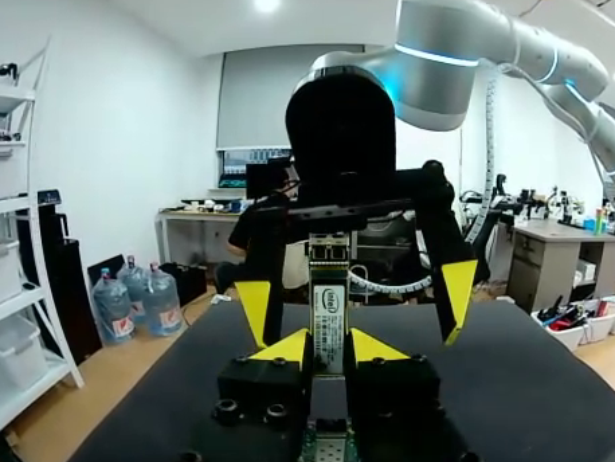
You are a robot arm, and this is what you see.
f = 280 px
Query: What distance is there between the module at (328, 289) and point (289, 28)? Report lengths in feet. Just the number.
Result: 10.0
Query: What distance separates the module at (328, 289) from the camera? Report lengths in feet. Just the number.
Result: 0.3
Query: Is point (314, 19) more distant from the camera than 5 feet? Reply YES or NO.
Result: YES.
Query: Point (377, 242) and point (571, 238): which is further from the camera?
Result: point (377, 242)
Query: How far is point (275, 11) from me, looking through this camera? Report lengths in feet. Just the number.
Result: 6.4
